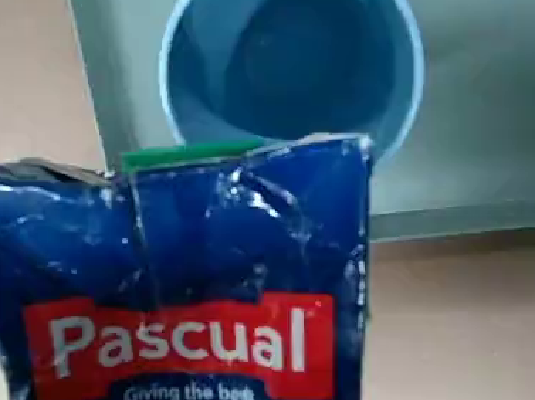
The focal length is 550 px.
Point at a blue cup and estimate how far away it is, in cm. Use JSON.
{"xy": [290, 44], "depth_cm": 25.1}
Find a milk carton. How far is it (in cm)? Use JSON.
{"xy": [176, 348], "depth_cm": 8.6}
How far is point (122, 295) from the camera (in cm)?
8.3
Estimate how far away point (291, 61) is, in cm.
25.4
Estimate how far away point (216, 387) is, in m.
0.087
